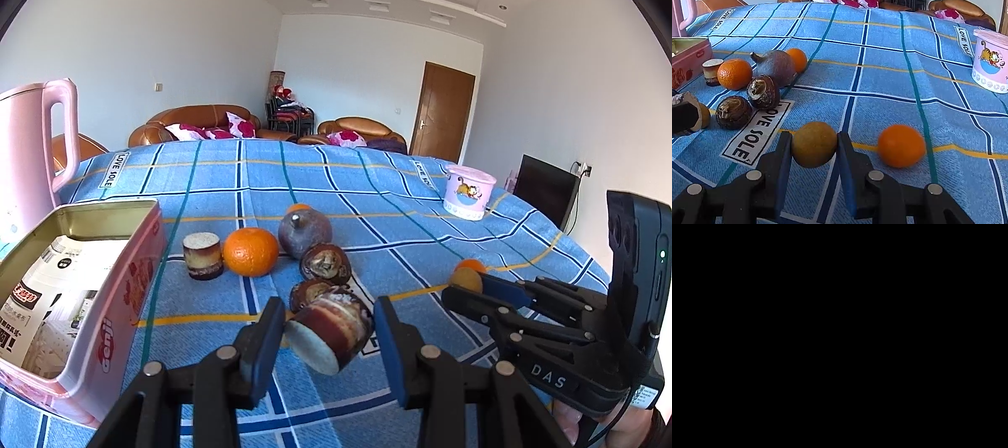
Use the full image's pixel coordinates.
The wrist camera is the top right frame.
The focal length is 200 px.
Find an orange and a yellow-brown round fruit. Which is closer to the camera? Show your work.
Orange: at (901, 146), depth ≈ 12.8 cm
Yellow-brown round fruit: at (814, 149), depth ≈ 10.3 cm
Depths: 10.3 < 12.8
Closer to the camera: yellow-brown round fruit
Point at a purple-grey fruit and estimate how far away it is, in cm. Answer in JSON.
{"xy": [776, 67], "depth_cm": 22.0}
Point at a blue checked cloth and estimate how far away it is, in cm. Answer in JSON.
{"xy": [907, 73], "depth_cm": 26.5}
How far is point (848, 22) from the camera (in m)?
0.411
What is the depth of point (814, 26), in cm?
41.3
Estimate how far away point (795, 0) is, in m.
2.357
